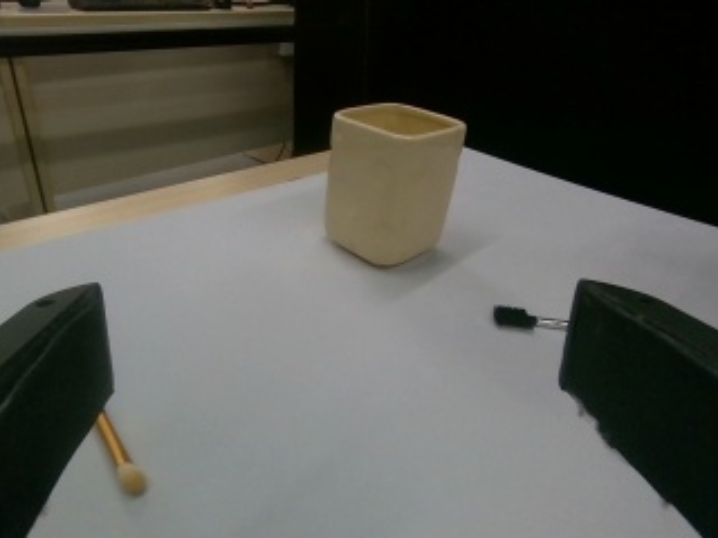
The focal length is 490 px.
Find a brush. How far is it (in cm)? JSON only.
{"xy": [510, 317], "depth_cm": 34.2}
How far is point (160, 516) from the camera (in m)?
0.21
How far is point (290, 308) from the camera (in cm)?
34.6
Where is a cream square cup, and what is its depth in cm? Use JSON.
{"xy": [398, 142], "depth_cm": 33.7}
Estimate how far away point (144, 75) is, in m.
1.50
